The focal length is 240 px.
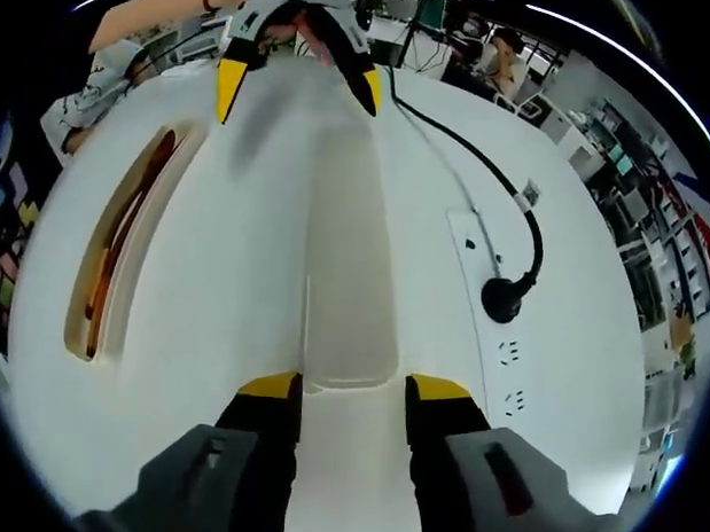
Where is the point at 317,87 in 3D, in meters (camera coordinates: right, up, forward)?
(-0.055, 0.260, 0.279)

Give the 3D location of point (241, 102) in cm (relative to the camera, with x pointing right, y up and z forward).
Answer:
(-14.6, 21.1, 23.3)

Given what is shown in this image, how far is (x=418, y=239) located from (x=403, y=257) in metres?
0.02

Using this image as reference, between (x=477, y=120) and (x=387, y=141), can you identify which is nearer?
(x=387, y=141)

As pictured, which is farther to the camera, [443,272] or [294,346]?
[443,272]

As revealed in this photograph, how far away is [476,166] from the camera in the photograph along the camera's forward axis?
10.07 inches

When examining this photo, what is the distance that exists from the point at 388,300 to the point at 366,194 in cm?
9.0

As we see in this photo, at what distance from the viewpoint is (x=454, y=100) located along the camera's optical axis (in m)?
0.38

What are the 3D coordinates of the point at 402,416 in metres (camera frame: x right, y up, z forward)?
(0.028, -0.089, 0.121)

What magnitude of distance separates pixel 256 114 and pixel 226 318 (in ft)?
0.76

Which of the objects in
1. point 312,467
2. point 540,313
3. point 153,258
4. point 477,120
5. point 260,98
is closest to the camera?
point 312,467

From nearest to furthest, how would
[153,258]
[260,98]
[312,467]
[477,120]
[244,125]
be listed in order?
[312,467] → [153,258] → [244,125] → [260,98] → [477,120]

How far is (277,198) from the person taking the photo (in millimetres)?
172

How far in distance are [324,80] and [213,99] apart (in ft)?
0.56

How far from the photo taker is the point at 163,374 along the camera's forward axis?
3.96 inches

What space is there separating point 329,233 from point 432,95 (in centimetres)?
38.7

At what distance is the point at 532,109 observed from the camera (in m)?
1.83

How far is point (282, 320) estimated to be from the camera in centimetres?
13.4

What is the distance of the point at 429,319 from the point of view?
0.15m

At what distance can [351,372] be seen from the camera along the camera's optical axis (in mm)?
128

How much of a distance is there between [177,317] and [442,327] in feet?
0.57

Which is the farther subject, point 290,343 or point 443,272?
point 443,272

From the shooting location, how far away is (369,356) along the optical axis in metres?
0.14
